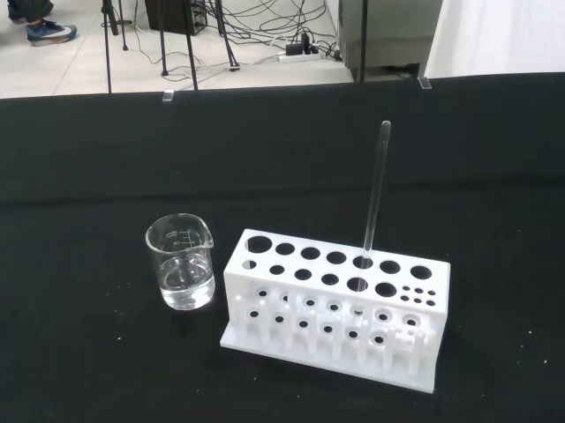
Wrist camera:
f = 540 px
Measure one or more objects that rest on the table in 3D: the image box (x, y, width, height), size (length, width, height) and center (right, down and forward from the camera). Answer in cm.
white test tube rack: [221, 229, 229, 164], [22.5, 9.9, 8.9], [5.4, 10.3, 58.1] cm
glass beaker: [146, 213, 69, 97], [7.0, 6.7, 9.8], [-11.5, 6.1, 63.1] cm

